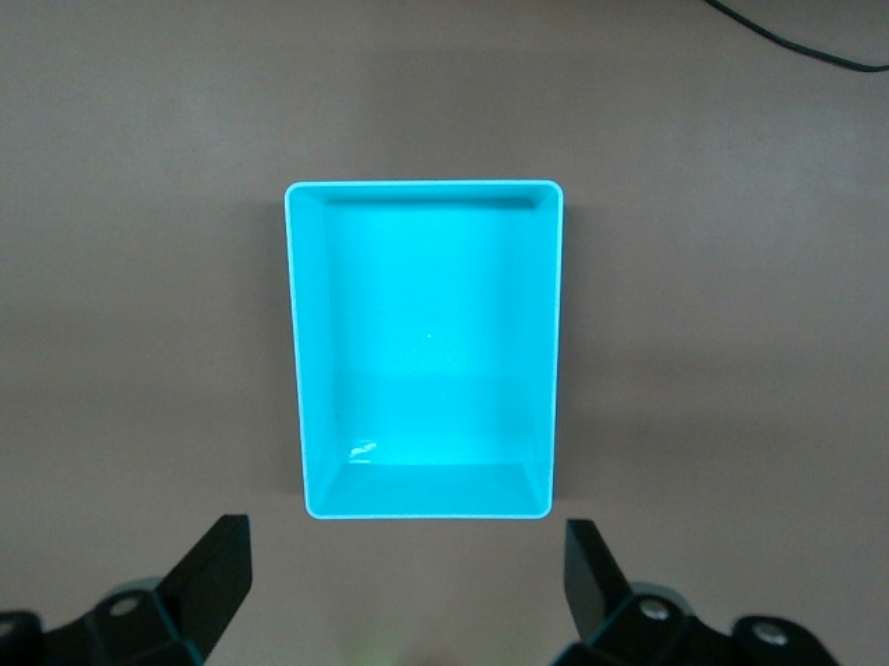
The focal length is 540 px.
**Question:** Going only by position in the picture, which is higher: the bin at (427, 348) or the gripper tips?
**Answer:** the bin at (427, 348)

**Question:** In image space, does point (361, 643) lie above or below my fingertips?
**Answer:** below

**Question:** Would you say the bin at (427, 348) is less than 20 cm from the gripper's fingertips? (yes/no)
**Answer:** no

